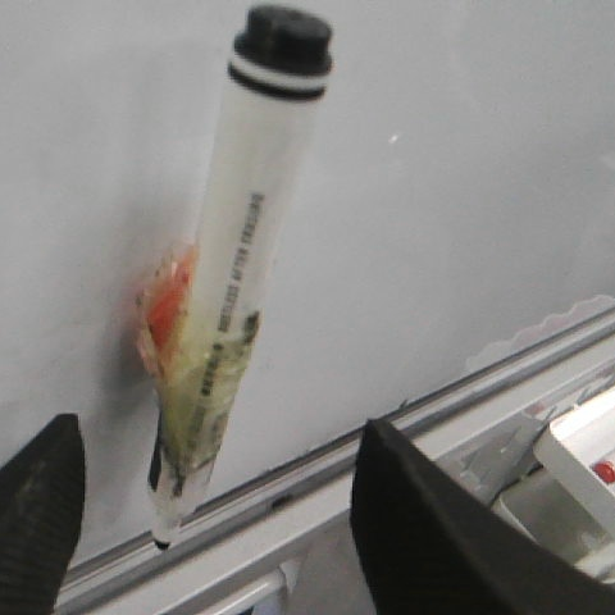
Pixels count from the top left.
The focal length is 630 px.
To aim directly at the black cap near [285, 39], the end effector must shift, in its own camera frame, up.
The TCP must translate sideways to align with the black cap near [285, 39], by nine millimetres to the right.
